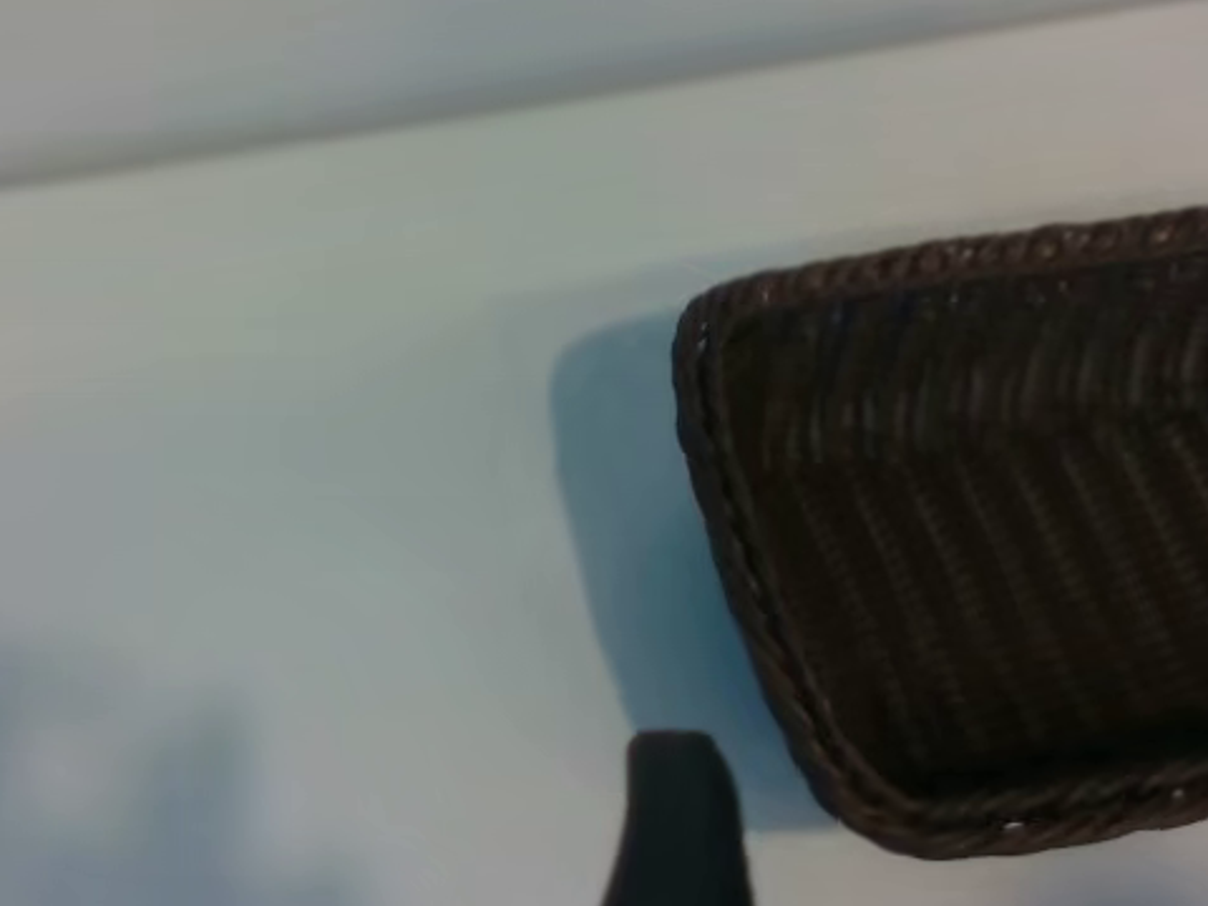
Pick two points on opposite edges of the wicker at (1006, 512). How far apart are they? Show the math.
True span ≈ 19.9 cm
Opposite edges: (969, 241), (1053, 846)
Apparent span = √((1053 − 969)² + (846 − 241)²) = 611 px
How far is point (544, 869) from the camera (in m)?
0.398
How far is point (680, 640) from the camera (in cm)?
43.6
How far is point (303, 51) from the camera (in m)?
0.517
